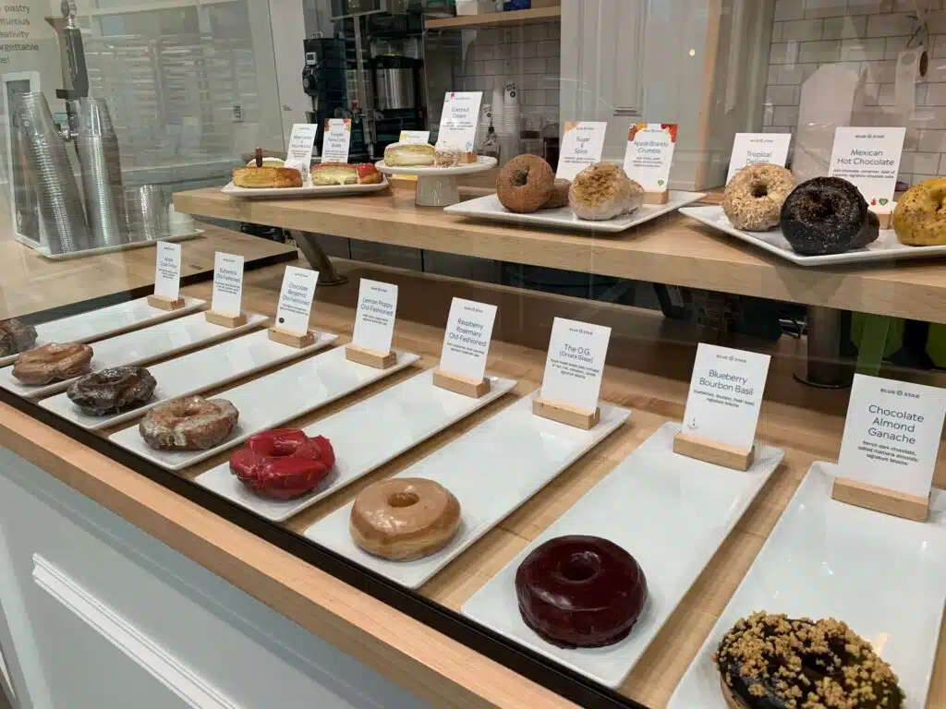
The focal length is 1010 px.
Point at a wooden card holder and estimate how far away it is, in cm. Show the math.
Pixel: (880, 499)
Edge pixels: (832, 486), (929, 511)
Size in pixels = sqrt((929 - 832)**2 + (511 - 486)**2) = 100 px
Actual size ~ 8.0 cm
Depth = focal length * actual size / size in pixels = 1010 * 8.0 / 100 = 80.8 cm
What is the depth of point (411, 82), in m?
1.26
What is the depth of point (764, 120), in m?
1.02
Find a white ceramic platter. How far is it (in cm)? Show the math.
Pixel: (366, 438)
Edge pixels: (233, 500), (514, 381)
Size in pixels = sqrt((514 - 233)**2 + (500 - 381)**2) = 305 px
Actual size ~ 29.9 cm
Depth = focal length * actual size / size in pixels = 1010 * 29.9 / 305 = 99.0 cm
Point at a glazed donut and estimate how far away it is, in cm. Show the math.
Pixel: (580, 592)
Edge pixels: (515, 585), (646, 597)
Size in pixels = sqrt((646 - 515)**2 + (597 - 585)**2) = 132 px
Actual size ~ 9.2 cm
Depth = focal length * actual size / size in pixels = 1010 * 9.2 / 132 = 70.4 cm
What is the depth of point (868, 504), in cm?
81.5
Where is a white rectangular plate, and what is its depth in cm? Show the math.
Pixel: (481, 482)
Edge pixels: (345, 556), (624, 408)
Size in pixels = sqrt((624 - 345)**2 + (556 - 408)**2) = 316 px
Actual size ~ 28.2 cm
Depth = focal length * actual size / size in pixels = 1010 * 28.2 / 316 = 90.1 cm
